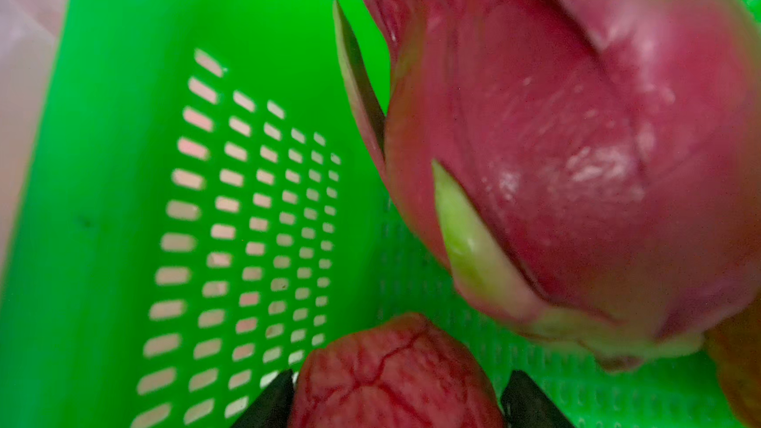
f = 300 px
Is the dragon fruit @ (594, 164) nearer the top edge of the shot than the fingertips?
Yes.
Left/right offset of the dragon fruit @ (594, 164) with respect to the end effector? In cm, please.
3.1 centimetres to the right.
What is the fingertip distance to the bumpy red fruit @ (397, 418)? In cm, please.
2.4 centimetres.
